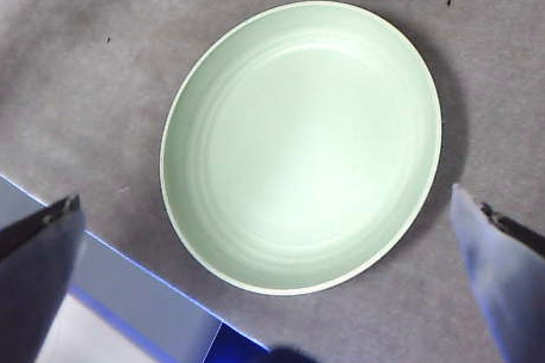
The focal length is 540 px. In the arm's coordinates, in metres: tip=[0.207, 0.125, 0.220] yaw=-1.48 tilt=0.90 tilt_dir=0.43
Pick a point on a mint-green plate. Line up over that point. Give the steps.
Mint-green plate: pixel (301, 142)
Spot straight below the gripper: (416, 305)
Gap right in the image ≈ -0.065 m
Gap up in the image ≈ 0.108 m
Image right, in the arm's axes = (cos(yaw), sin(yaw)) = (cos(-1.48), sin(-1.48)) = (0.091, -0.996)
Image up, in the arm's axes = (-sin(yaw), cos(yaw)) = (0.996, 0.091)
Move = gap right · image right + gap up · image up = -0.065 · (0.091, -0.996) + 0.108 · (0.996, 0.091) = (0.102, 0.075) m
Target = tip + move = (0.207, 0.125) + (0.102, 0.075) = (0.309, 0.200) m
Length of the move = √(0.102² + 0.075²) = 0.127 m
Lined up before the move (within 0.02 m)? 0.127 ≥ 0.02, so no
